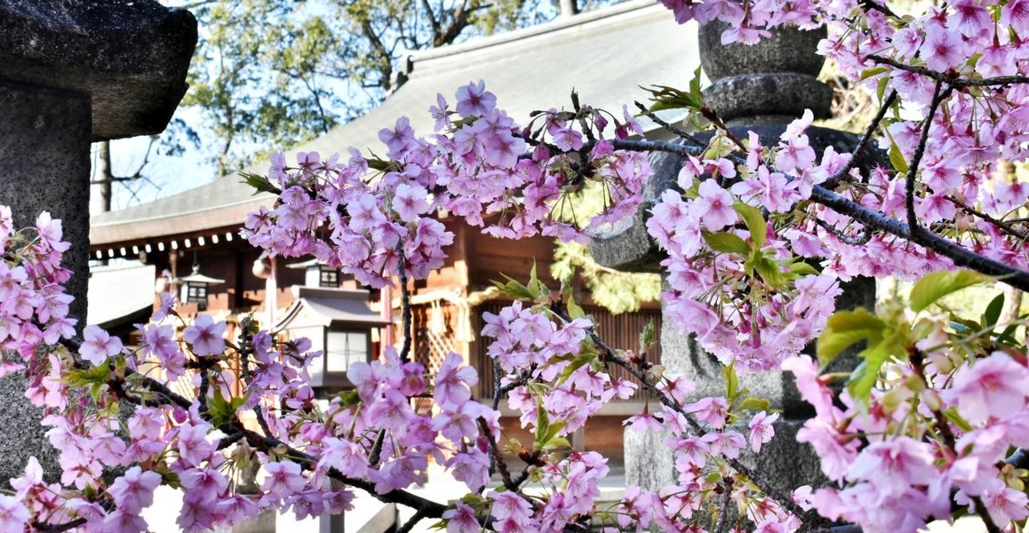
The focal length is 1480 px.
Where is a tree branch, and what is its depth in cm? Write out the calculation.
Position in the image: (403, 301)
Opposite edges: (401, 240), (406, 361)
Size in the image = √((406 − 401)² + (361 − 240)²) = 121 px
True size ≈ 8.7 cm
Distance from the camera = focal length × true size / size in the image = 1480 × 8.7 / 121 = 106.4 cm
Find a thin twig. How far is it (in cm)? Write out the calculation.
Position in the image: (919, 158)
Opposite edges: (907, 227), (937, 82)
Size in the image = √((937 − 907)² + (227 − 82)²) = 148 px
True size ≈ 10.3 cm
Distance from the camera = focal length × true size / size in the image = 1480 × 10.3 / 148 = 103.0 cm
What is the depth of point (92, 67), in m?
1.303
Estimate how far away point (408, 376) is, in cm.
99.9
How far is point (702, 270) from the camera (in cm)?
108.9
